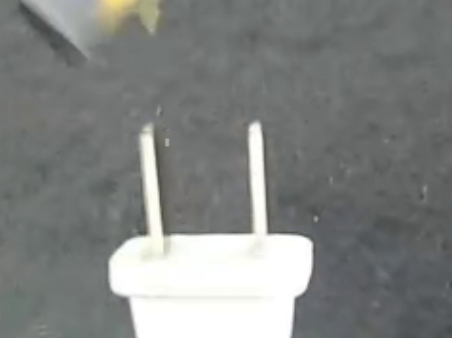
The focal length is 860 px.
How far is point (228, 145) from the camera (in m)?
0.225
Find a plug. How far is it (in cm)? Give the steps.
Position in the image: (211, 304)
Edges: (126, 299), (291, 333)
Size in pixels = sqrt((291 - 126)**2 + (333 - 299)**2) = 168 px
Physical size ~ 2.3 cm
Distance = focal length * physical size / size in pixels = 860 * 2.3 / 168 = 11.8 cm
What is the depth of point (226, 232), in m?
0.216
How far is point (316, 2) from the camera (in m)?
0.246
